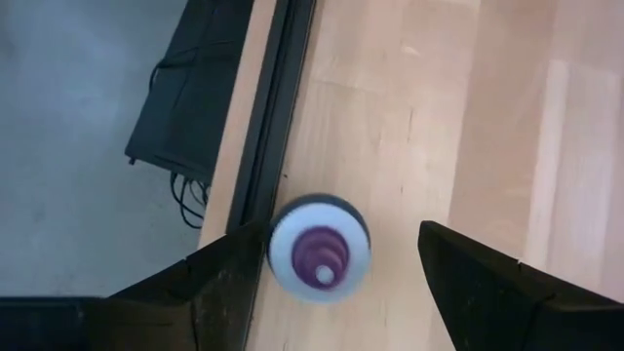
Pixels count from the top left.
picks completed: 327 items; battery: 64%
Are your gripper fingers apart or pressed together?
Apart
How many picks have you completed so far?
I have completed 327 picks so far.
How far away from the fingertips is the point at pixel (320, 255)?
32mm.
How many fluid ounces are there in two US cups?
16 fluid ounces
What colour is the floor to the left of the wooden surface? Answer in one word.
Grey
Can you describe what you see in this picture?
A round object with a white ring and a purple centre stands on a light wooden surface near my two dark gripper fingers, with a grey floor and a black item with cables off to the left.
